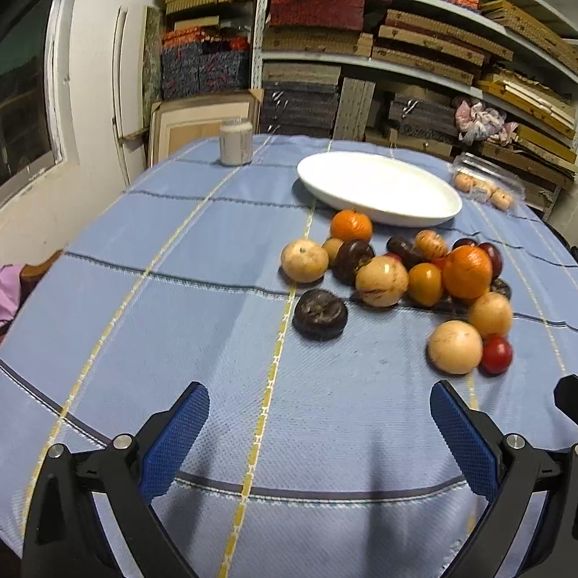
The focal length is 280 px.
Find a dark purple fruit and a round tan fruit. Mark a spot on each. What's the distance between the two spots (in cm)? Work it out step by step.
Dark purple fruit: at (320, 313), depth: about 20.8 cm
Round tan fruit: at (305, 260), depth: about 24.0 cm
Difference in the image plane: about 4.7 cm
Depth difference = 24.0 - 20.8 = 3.2 cm
Total distance = sqrt(difference in the image plane^2 + depth difference^2) = sqrt(4.7^2 + 3.2^2) = 5.7 cm
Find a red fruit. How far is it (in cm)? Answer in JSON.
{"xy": [497, 357], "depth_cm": 19.4}
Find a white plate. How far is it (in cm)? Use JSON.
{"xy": [397, 193], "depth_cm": 41.9}
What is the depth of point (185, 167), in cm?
44.1
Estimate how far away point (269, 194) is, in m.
0.381
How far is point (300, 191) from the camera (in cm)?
39.3
